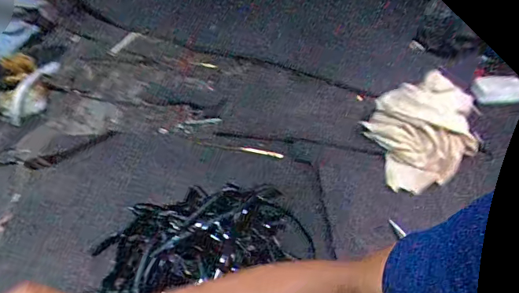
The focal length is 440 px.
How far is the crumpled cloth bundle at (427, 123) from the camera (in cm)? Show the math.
Edges: (373, 142), (472, 96)
Real size ≈ 26.0 cm
Size in pixels = √((472 − 373)² + (142 − 96)²) = 109 px
Depth = focal length × real size / size in pixels = 440 × 26.0 / 109 = 105.0 cm
